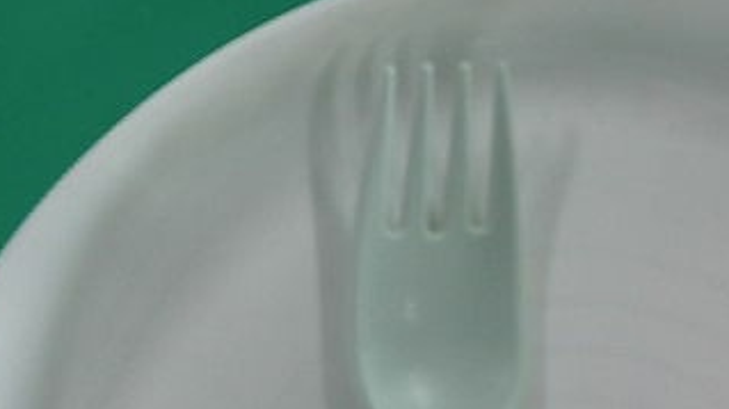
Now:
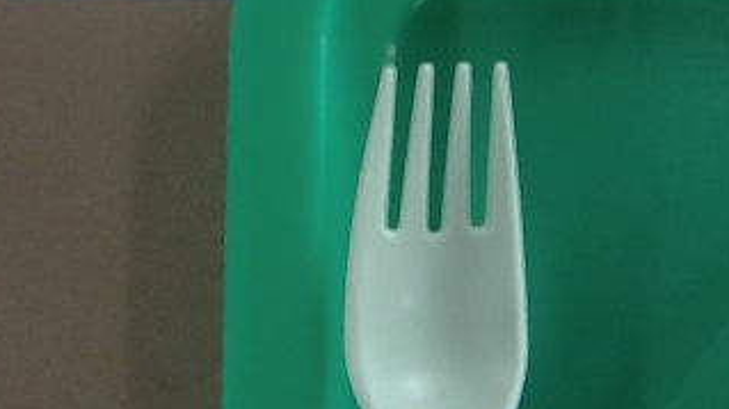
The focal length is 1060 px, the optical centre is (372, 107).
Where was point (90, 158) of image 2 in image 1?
out of view
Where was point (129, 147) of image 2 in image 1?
out of view
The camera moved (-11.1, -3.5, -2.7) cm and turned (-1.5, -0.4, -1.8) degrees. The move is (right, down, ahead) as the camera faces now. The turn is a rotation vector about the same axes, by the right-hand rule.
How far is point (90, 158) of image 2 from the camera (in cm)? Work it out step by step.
In image 1: out of view, so can't triangulate
Depth by eye ≈ 18.8 cm
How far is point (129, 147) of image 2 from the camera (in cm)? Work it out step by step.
In image 1: out of view, so can't triangulate
Depth by eye ≈ 18.8 cm
